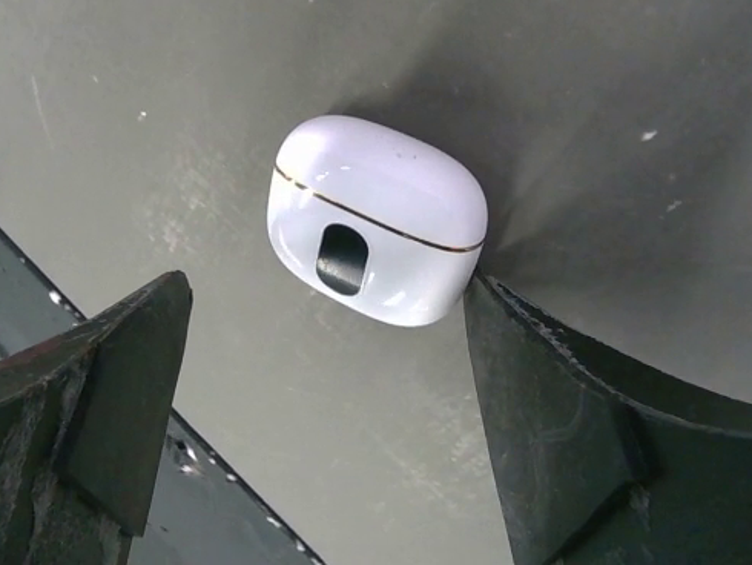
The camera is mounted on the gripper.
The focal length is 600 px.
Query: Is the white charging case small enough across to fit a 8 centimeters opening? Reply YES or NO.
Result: YES
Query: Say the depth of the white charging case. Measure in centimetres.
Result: 12.8
